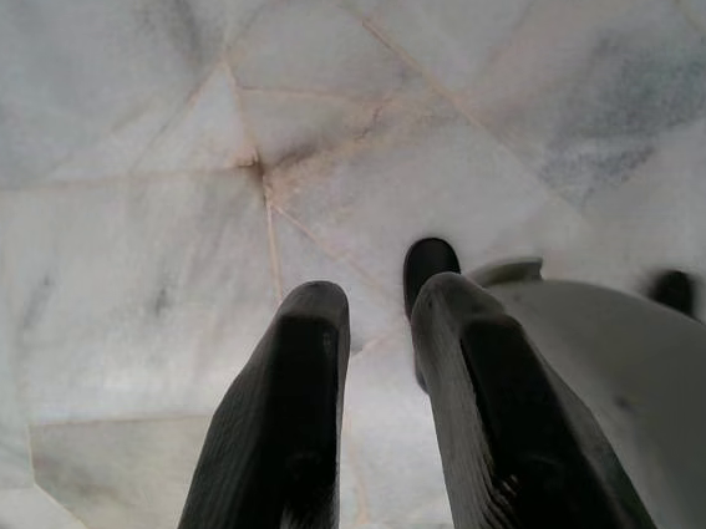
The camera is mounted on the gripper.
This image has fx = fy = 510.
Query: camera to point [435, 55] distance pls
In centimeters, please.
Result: 60.4 centimetres
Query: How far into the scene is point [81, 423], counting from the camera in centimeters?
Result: 68.4 centimetres
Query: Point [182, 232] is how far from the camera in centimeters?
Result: 64.6 centimetres
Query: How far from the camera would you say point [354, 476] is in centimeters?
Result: 66.2 centimetres
